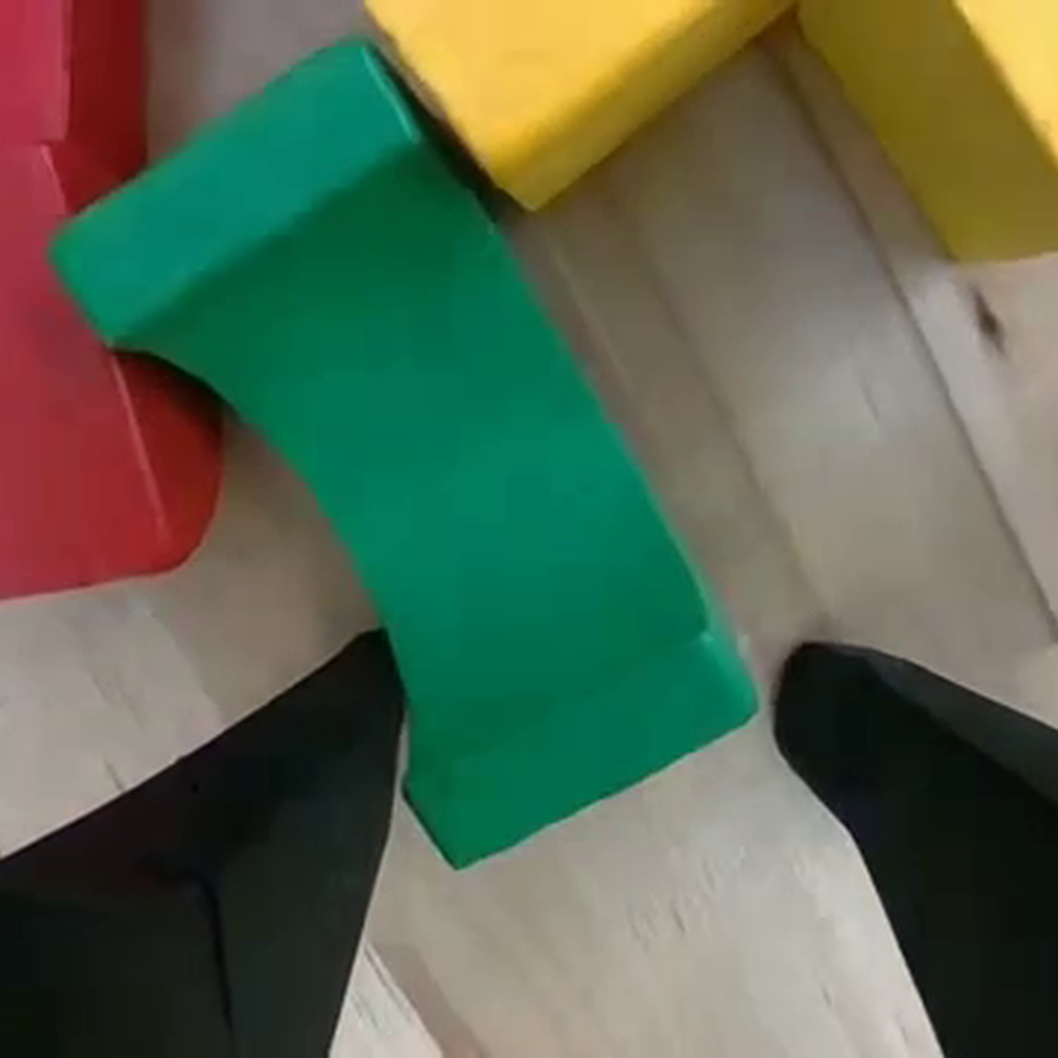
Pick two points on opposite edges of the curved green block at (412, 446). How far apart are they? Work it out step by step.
True size ≈ 6.9 cm
Endpoints: (203, 130), (635, 782)
Size in pixels = √((635 - 203)² + (782 - 130)²) = 782 px
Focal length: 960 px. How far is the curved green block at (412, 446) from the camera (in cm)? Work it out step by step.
Depth = focal length × true size / size in pixels = 960 × 6.9 / 782 = 8.5 cm
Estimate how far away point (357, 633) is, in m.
0.11
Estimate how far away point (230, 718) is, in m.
0.11
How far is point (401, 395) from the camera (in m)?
0.09
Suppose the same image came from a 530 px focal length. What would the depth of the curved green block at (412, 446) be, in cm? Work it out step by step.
Depth = focal length × true size / size in pixels = 530 × 6.9 / 782 = 4.7 cm
